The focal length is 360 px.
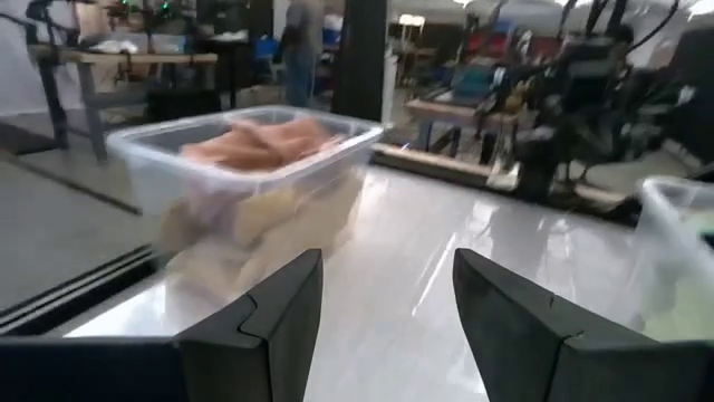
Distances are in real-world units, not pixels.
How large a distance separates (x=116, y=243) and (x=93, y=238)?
162mm

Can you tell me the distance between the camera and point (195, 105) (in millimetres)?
3331

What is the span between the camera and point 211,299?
1.165 ft

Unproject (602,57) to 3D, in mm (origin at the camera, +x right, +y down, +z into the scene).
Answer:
(327, -197, 480)

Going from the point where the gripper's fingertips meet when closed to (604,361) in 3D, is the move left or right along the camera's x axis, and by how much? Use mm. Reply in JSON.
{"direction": "right", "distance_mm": 24}

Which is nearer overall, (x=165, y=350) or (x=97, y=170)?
(x=165, y=350)

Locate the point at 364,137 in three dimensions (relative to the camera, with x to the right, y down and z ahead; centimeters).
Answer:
(0.5, -7.5, 41.1)

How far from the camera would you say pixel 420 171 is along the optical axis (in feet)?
2.517

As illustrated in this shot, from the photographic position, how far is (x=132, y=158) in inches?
11.72

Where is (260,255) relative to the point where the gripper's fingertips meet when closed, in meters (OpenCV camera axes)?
(-0.100, 0.027, 0.218)

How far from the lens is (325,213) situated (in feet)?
1.311

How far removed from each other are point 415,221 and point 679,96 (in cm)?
134.6

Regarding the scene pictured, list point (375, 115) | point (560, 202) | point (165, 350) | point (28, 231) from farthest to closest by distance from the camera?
point (375, 115)
point (28, 231)
point (560, 202)
point (165, 350)

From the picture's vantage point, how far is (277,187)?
274 mm

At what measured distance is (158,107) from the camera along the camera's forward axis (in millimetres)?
3127

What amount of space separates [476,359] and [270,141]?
0.343 meters

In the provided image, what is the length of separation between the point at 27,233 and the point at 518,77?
276.4 cm

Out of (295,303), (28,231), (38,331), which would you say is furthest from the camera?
(28,231)

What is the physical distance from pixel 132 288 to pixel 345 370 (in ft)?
0.781

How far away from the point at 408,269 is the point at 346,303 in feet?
0.336

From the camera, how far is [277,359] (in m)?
0.062

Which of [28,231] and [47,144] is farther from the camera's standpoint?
[47,144]

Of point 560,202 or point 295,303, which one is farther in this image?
point 560,202

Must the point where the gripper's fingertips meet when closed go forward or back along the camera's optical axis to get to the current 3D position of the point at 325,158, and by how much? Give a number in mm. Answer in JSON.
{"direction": "forward", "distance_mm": 218}

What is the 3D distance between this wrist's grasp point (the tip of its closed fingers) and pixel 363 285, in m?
0.307

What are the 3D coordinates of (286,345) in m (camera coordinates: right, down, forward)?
(-0.014, 0.026, 0.067)

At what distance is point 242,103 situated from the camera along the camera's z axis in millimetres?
4689
